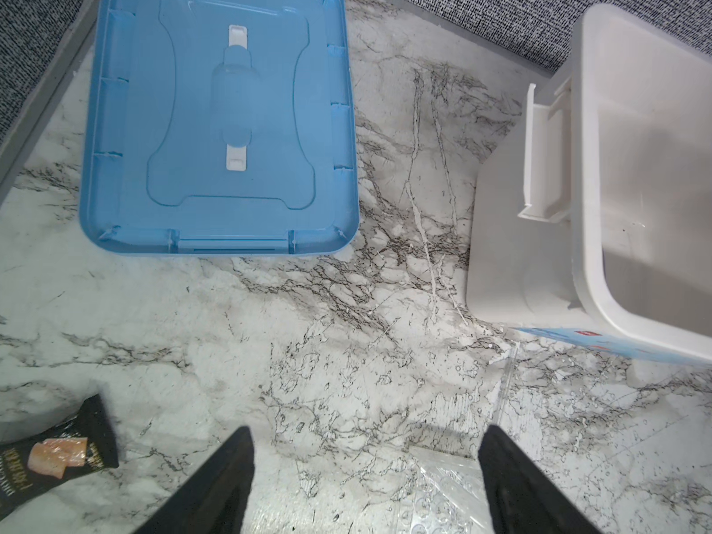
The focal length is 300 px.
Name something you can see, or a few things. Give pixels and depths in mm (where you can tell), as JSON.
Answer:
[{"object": "dark snack packet", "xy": [46, 457], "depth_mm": 214}, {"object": "clear rack", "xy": [447, 490]}]

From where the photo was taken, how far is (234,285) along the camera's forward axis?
0.290 metres

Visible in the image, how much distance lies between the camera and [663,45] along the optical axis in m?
0.232

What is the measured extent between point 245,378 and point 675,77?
0.448 m

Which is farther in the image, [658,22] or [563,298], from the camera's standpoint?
[658,22]

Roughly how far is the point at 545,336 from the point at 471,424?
0.129 meters

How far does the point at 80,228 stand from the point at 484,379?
1.362 feet

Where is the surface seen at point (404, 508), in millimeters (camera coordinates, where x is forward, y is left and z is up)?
(275, -46, -214)

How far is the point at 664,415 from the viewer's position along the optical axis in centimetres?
35.8

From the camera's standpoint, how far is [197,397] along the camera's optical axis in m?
0.263

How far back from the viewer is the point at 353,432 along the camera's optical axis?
0.282 meters

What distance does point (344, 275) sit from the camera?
314 millimetres

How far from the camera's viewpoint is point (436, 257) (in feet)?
1.119

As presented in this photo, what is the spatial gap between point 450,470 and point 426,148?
33.7cm

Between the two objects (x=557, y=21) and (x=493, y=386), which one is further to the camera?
(x=557, y=21)

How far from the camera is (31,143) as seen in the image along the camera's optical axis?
28.2cm

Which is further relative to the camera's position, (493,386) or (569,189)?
(493,386)

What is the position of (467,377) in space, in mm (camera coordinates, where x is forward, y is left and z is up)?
(317, -122, -112)
